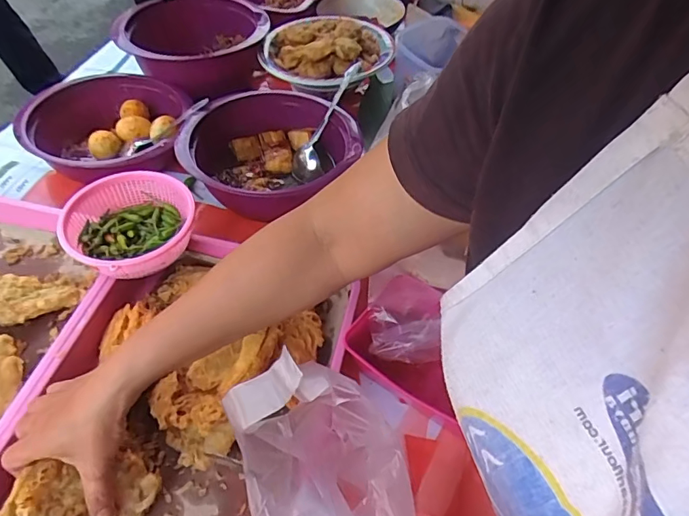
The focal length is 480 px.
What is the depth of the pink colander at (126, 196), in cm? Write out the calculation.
Opposite edges: (56, 224), (192, 225)
Physical size across the line of sight ≈ 15.1 cm
Apparent size = sqrt((192 - 56)^2 + (225 - 224)^2) = 136 px
Depth = focal length * physical size / apparent size = 480 * 15.1 / 136 = 53.3 cm
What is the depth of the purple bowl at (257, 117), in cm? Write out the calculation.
Opposite edges: (223, 206), (342, 108)
Physical size across the line of sight ≈ 20.8 cm
Apparent size = sqrt((342 - 223)^2 + (206 - 108)^2) = 154 px
Depth = focal length * physical size / apparent size = 480 * 20.8 / 154 = 64.8 cm
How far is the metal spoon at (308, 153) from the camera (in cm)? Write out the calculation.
Opposite edges: (351, 65), (308, 181)
Physical size across the line of sight ≈ 17.3 cm
Apparent size = sqrt((351 - 308)^2 + (181 - 65)^2) = 124 px
Depth = focal length * physical size / apparent size = 480 * 17.3 / 124 = 67.0 cm
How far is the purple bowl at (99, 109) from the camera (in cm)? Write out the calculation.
Opposite edges: (13, 132), (192, 102)
Physical size across the line of sight ≈ 26.4 cm
Apparent size = sqrt((192 - 13)^2 + (132 - 102)^2) = 181 px
Depth = focal length * physical size / apparent size = 480 * 26.4 / 181 = 70.0 cm
